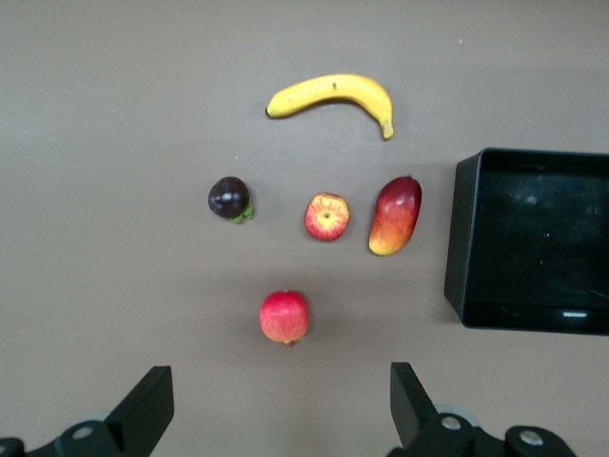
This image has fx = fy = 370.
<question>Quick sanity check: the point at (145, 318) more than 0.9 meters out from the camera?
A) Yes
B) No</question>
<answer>B</answer>
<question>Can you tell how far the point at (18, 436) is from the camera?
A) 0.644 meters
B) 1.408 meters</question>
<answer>A</answer>
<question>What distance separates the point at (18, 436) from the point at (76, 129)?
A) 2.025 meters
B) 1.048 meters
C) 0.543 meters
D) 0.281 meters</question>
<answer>C</answer>
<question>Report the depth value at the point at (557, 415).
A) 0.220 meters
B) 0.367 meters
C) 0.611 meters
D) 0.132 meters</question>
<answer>C</answer>
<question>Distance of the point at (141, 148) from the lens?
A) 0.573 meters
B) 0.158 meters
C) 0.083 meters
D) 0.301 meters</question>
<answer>A</answer>
